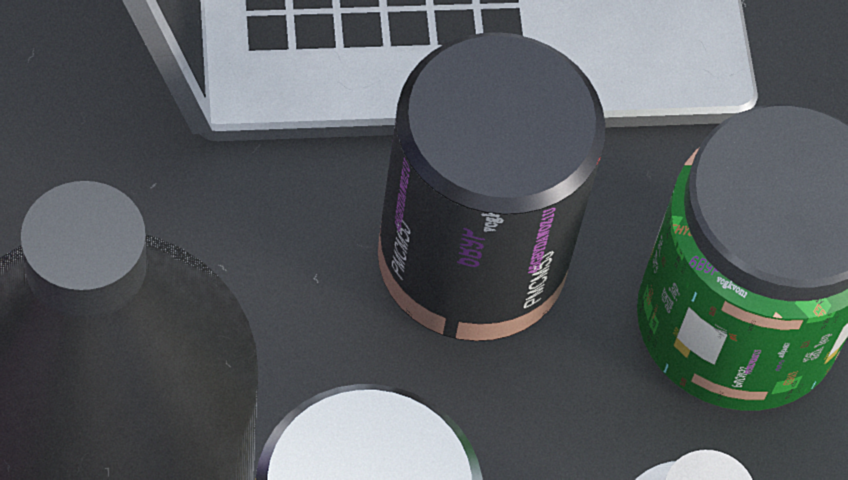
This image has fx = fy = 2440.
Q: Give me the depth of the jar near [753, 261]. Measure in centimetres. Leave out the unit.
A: 84.0
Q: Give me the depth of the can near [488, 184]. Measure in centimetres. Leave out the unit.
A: 84.0
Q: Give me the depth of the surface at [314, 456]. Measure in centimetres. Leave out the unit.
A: 78.8
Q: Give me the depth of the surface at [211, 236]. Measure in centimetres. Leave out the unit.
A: 94.6
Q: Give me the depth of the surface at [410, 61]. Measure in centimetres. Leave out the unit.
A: 97.7
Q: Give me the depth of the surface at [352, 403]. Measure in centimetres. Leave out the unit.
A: 79.7
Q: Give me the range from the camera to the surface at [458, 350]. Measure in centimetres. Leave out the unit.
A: 93.2
